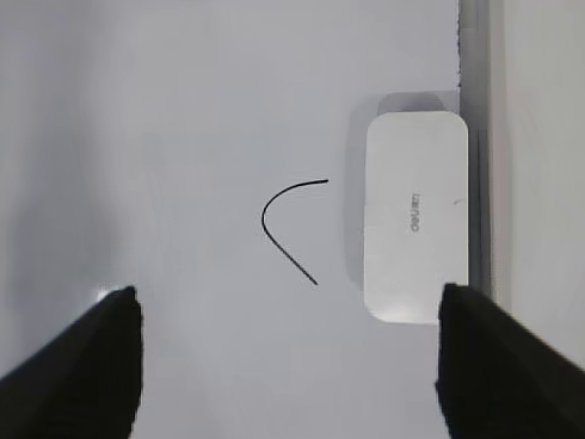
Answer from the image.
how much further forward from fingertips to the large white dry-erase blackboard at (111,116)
Something like 339 millimetres.
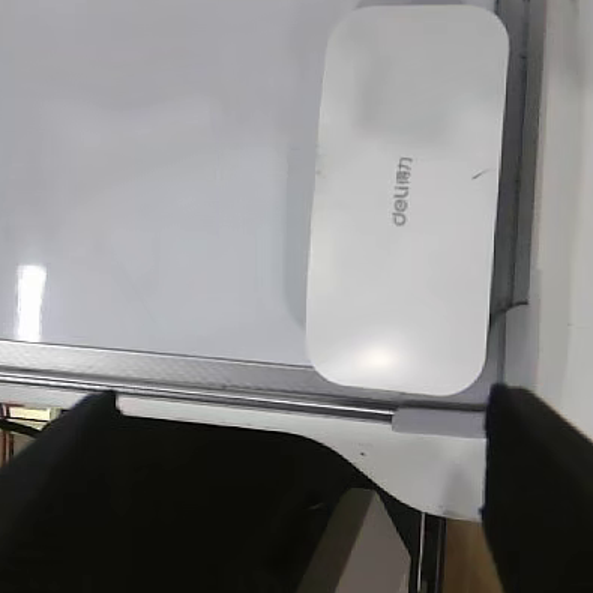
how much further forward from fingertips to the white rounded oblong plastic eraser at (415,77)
Something like 155 millimetres.
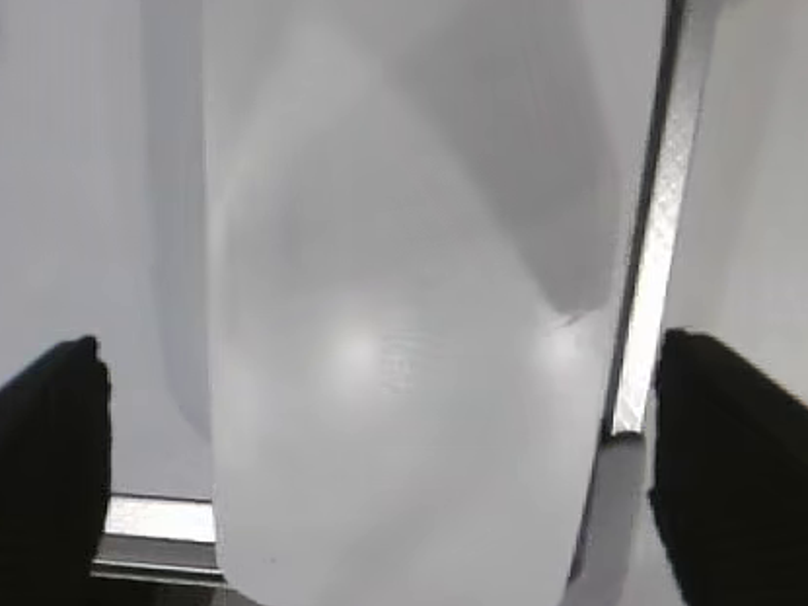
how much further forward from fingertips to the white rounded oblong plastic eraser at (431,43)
Something like 25 millimetres.
